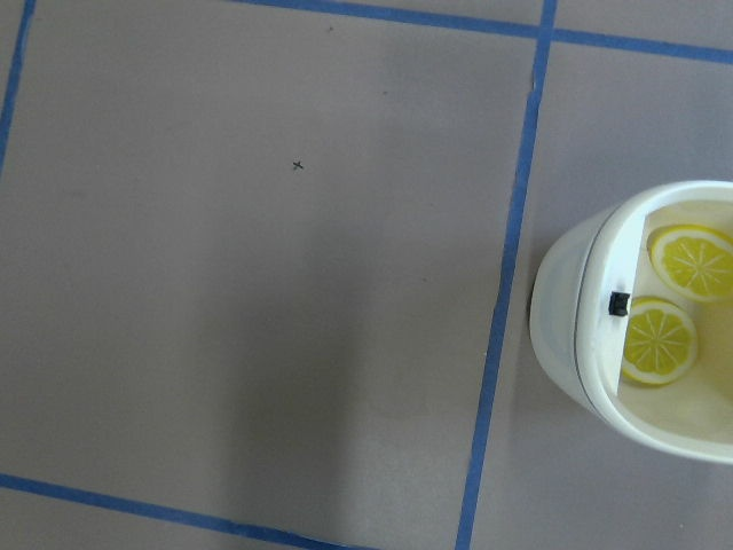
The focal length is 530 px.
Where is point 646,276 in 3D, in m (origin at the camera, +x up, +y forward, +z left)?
(-0.003, 0.383, -0.202)

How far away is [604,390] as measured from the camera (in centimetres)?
25.1

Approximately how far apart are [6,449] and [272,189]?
0.288 m

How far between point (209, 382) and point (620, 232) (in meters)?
0.301

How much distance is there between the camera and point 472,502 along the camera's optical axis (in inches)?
15.30

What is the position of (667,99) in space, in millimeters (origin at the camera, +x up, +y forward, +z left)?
(128, 389, -220)

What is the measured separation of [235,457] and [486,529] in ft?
0.633

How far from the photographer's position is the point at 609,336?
0.257m

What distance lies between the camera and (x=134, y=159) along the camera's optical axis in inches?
16.12

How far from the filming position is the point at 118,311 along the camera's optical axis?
407mm

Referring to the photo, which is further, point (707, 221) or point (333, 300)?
point (333, 300)

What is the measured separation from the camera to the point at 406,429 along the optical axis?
39.3 cm

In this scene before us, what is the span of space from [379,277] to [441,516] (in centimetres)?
18.1

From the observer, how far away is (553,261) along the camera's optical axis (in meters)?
0.343

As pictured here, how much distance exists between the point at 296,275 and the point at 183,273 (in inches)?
3.41

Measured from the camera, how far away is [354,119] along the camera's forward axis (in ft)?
1.316

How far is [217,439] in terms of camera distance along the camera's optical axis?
1.312 feet

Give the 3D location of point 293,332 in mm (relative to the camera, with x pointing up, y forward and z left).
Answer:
(-45, 399, 56)

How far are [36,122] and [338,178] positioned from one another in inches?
9.59

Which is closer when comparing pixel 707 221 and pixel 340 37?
pixel 707 221

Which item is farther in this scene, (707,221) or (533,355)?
(533,355)
